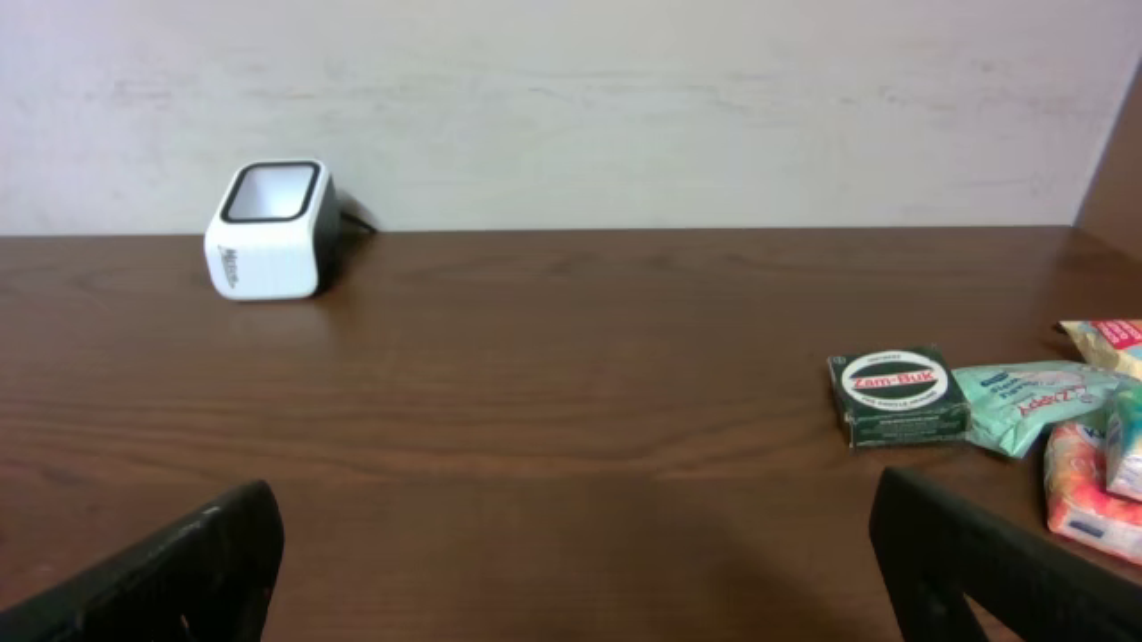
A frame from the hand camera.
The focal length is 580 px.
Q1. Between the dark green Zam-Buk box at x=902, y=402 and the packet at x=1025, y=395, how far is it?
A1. 7.7 centimetres

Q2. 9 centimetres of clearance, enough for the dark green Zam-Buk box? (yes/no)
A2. Yes

